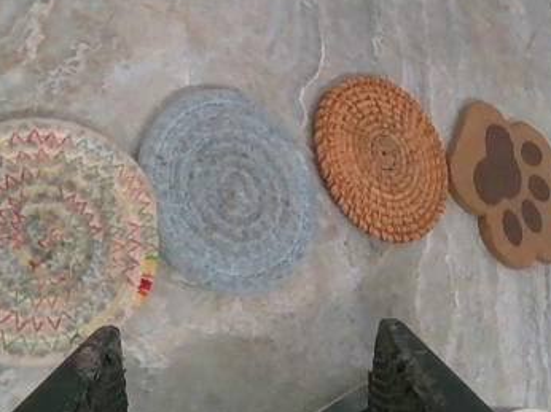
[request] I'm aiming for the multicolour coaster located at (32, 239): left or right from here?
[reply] left
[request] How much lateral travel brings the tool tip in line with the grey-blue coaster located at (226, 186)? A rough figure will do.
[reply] 1 centimeter to the left
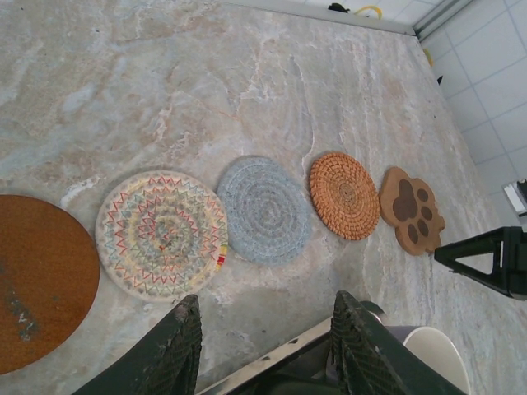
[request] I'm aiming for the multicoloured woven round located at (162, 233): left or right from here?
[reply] left
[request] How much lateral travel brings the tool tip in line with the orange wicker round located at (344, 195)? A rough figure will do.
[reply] 9 centimeters to the right
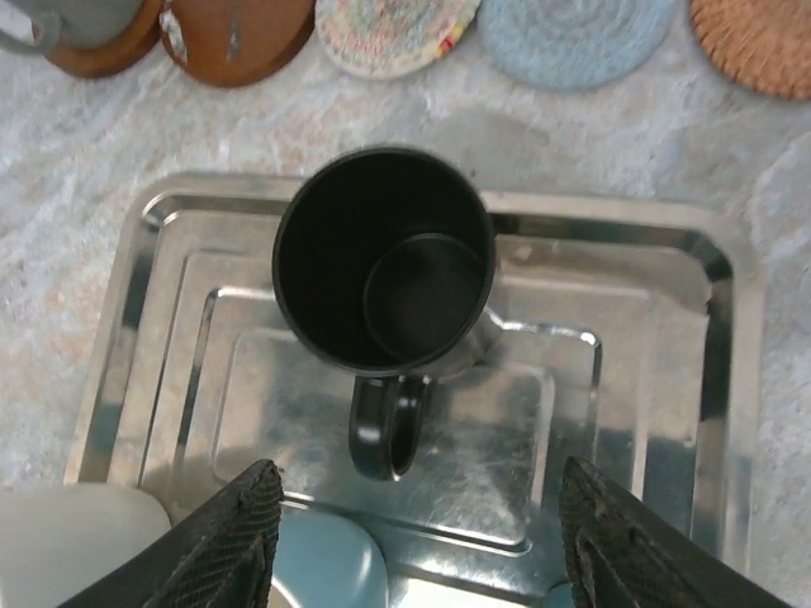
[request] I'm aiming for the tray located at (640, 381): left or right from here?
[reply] right
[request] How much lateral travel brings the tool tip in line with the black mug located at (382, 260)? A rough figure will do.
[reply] 2 centimeters to the left
